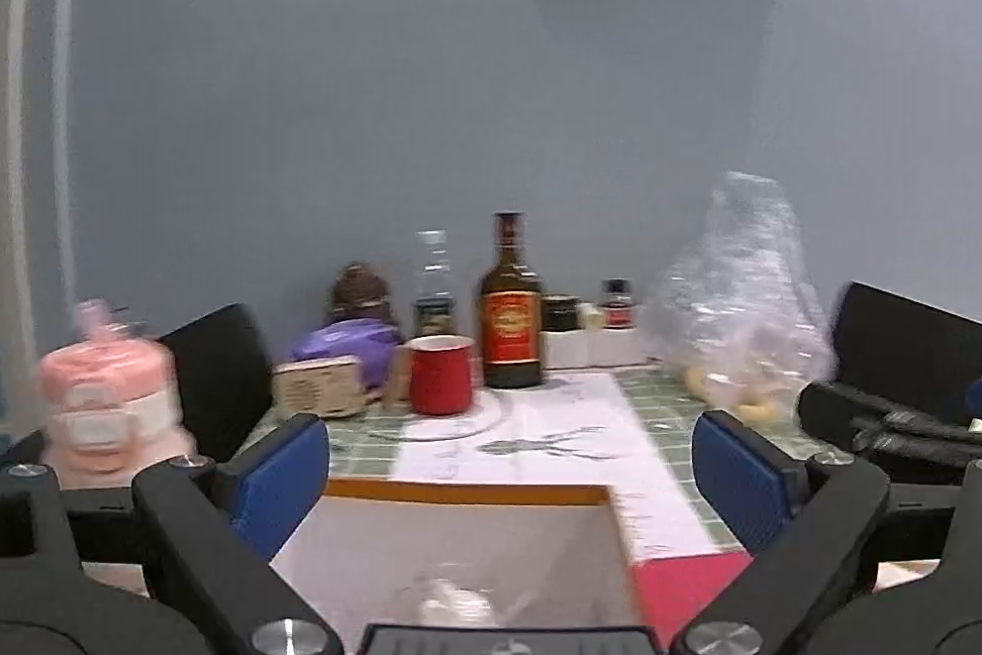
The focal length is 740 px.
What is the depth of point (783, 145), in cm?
121.4
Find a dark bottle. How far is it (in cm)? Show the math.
Location: (508, 290)
Edges: (478, 300), (540, 300)
Span in the image = 540 - 478 = 62 px
True span ≈ 8.6 cm
Distance from the camera = focal length × true span / span in the image = 740 × 8.6 / 62 = 102.6 cm
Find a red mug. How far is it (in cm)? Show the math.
Location: (437, 358)
Edges: (409, 375), (471, 375)
Span in the image = 471 - 409 = 62 px
True span ≈ 7.8 cm
Distance from the camera = focal length × true span / span in the image = 740 × 7.8 / 62 = 93.1 cm
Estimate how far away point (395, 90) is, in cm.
115.4
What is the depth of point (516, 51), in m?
1.164
